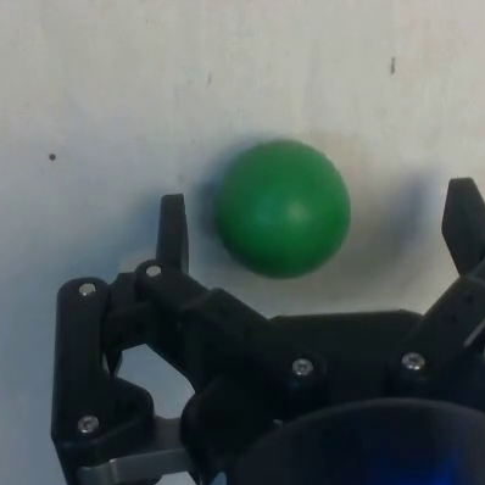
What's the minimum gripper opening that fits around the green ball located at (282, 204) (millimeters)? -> about 41 millimeters
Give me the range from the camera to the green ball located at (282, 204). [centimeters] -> about 21.9 centimeters
